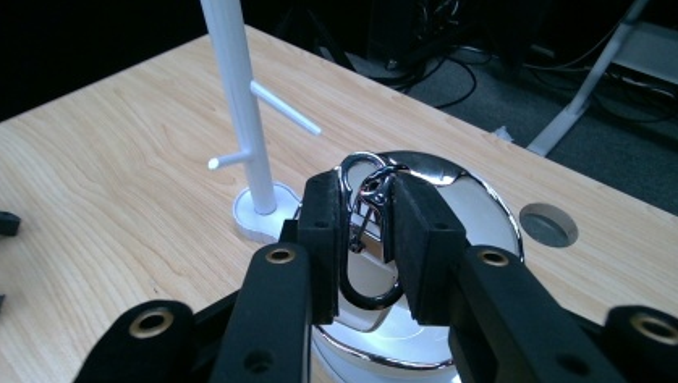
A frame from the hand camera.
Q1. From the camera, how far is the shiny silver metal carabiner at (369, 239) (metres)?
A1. 0.109 m

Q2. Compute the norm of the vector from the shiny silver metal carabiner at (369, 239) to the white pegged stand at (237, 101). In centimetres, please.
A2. 15.2 cm

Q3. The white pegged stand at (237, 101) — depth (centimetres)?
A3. 22.1 cm

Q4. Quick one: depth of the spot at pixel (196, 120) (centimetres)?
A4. 41.4 cm

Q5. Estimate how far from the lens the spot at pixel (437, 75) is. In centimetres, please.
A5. 161.2 cm

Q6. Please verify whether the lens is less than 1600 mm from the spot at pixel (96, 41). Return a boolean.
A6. True

